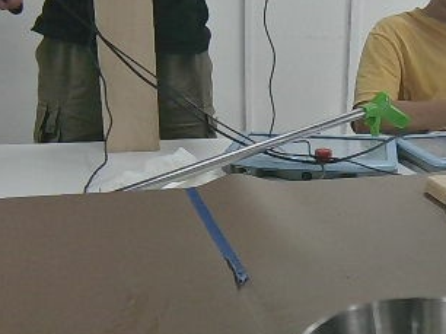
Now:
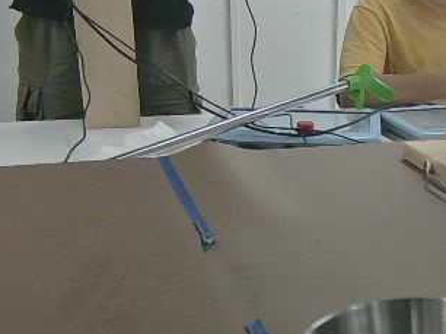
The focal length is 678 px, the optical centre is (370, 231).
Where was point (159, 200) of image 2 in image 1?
[190, 234]
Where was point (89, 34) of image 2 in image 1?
[112, 59]
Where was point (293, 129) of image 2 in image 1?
[311, 156]
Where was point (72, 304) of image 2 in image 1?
out of view
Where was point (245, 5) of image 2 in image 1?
[264, 32]
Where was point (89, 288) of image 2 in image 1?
[129, 325]
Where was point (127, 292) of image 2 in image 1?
[166, 330]
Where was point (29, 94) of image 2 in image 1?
[48, 114]
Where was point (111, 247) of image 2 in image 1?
[147, 283]
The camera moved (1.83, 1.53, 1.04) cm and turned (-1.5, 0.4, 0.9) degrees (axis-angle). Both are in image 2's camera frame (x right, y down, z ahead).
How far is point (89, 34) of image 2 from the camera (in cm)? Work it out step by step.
In image 1: (112, 59)
Lens distortion: small
Without the rotation = (112, 59) rotated by (1.5, -0.4, -0.9) degrees = (102, 44)
Shift in x = 102 − 89 = 13 px
Pixels from centre = 102 − 370 = -268 px
Depth = (focal length × move right − pixels from centre × move ahead) ÷ shift = (678 × 1.83 − (-268) × 1.04) ÷ 13 = (1240.74 − (-278.72)) ÷ 13 = 1519.46 ÷ 13 = 116.9 cm
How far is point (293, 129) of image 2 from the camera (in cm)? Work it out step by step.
In image 1: (311, 156)
Lens distortion: small
Without the rotation = (311, 156) rotated by (1.5, -0.4, -0.9) degrees = (305, 139)
Shift in x = 305 − 293 = 12 px
Pixels from centre = 305 − 370 = -65 px
Depth = (focal length × move right − pixels from centre × move ahead) ÷ shift = (678 × 1.83 − (-65) × 1.04) ÷ 12 = (1240.74 − (-67.6)) ÷ 12 = 1308.34 ÷ 12 = 109.0 cm
